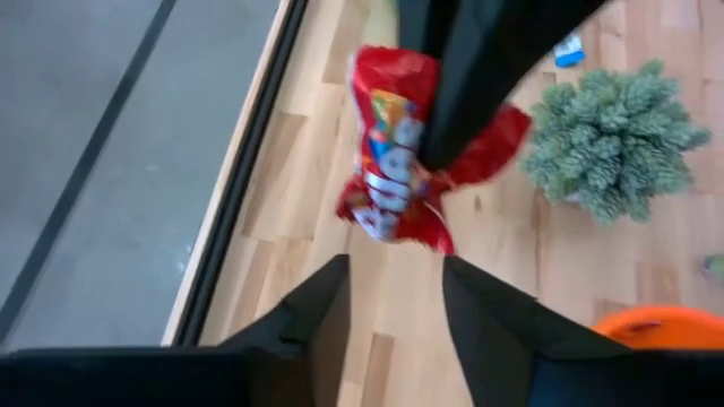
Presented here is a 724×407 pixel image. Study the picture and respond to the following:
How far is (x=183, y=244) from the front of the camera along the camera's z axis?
52.02 inches

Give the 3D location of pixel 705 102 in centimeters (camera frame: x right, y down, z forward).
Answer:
(41.9, -12.9, 44.7)

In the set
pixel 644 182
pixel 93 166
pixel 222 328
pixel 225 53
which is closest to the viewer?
pixel 644 182

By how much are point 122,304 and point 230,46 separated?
114.2 cm

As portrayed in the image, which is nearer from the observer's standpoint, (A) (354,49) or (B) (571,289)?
(B) (571,289)

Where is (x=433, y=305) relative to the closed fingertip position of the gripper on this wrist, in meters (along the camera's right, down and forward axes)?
(0.063, 0.086, 0.282)

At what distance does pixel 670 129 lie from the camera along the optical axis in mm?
295

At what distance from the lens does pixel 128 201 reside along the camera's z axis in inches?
55.38

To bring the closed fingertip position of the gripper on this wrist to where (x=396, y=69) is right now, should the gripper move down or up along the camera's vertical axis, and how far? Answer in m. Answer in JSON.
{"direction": "up", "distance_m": 0.056}

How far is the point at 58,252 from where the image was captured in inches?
53.67

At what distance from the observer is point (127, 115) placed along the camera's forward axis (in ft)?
5.086

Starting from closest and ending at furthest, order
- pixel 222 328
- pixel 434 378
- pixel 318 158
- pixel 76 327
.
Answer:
pixel 434 378 < pixel 222 328 < pixel 318 158 < pixel 76 327

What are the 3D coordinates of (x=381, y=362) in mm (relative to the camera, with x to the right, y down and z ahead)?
(17, 160, 377)

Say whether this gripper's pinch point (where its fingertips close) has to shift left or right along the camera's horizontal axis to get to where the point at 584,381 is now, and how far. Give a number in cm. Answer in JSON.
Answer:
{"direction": "right", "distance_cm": 1.9}

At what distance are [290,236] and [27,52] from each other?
6.993 ft

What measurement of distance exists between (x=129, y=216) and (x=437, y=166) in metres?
1.573

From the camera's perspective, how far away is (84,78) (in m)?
1.644

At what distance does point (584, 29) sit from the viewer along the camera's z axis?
0.496 m

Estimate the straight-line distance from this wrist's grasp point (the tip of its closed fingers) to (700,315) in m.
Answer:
0.266

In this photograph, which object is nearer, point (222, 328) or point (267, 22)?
point (222, 328)

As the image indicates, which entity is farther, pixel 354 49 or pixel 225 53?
pixel 225 53

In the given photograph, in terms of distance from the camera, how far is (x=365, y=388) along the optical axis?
0.370 m

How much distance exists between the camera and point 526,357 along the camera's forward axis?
6.2 cm

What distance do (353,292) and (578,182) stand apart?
246mm

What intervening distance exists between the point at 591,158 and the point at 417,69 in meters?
0.281

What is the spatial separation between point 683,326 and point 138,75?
1.963 metres

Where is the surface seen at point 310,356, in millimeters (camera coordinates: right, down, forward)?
(-9, 23, 57)
